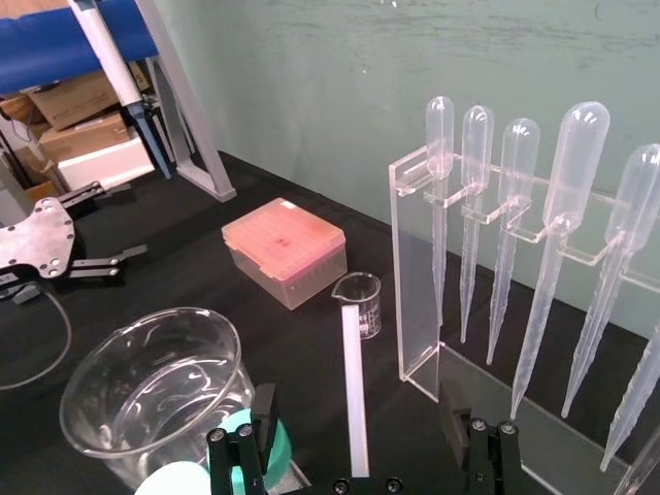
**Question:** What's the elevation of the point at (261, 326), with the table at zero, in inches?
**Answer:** 0.0 inches.

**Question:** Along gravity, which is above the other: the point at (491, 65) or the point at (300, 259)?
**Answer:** The point at (491, 65).

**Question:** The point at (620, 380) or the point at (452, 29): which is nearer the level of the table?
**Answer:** The point at (620, 380).

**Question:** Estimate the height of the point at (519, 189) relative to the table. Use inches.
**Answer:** 7.5 inches.

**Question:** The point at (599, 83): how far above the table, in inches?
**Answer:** 4.2 inches.

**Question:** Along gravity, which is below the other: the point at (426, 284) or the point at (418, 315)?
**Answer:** The point at (418, 315).

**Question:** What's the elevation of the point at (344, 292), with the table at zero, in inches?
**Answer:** 1.4 inches.

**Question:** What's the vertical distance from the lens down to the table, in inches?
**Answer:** 11.2 inches.

